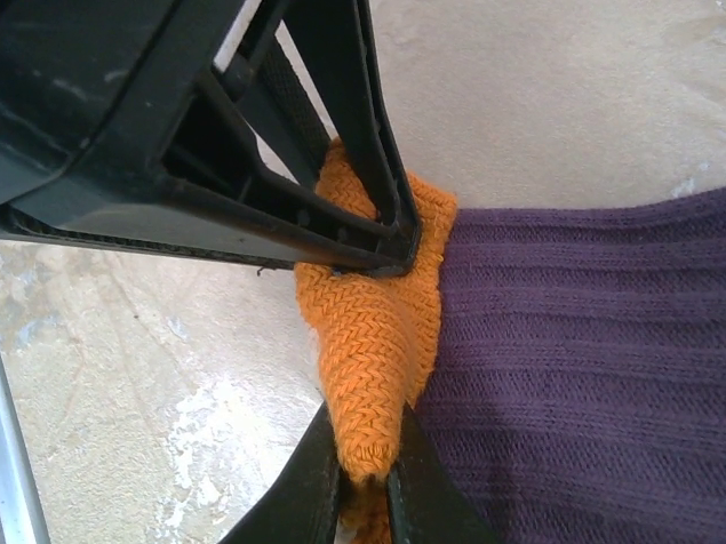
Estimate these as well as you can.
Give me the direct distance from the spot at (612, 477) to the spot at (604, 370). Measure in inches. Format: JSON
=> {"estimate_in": 0.8}
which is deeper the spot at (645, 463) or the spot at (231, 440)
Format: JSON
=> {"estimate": "spot at (231, 440)"}
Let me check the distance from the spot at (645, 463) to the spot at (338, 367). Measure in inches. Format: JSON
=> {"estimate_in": 2.6}
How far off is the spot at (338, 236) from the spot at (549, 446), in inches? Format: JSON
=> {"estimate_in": 2.4}
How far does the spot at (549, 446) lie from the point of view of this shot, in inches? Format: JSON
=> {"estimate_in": 3.7}
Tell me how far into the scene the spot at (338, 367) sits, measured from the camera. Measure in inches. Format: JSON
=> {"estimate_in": 3.0}
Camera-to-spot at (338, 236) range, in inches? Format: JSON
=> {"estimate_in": 3.1}
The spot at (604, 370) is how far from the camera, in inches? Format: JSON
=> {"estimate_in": 3.8}
